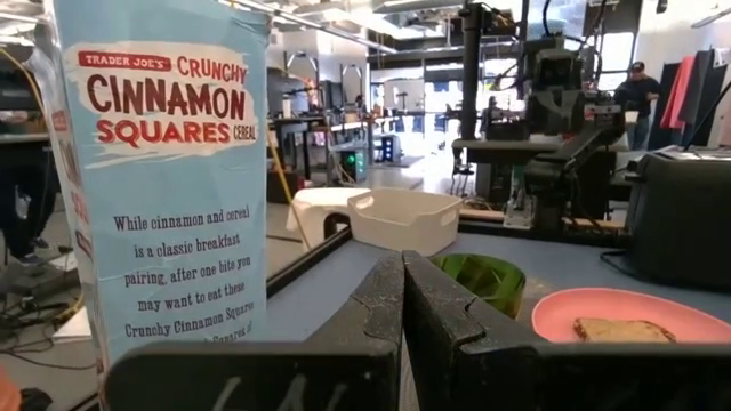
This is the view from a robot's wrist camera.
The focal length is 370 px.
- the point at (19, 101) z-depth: 2.13 m.
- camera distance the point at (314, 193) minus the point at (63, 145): 2.08 m.
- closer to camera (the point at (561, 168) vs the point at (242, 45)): The point at (242, 45).
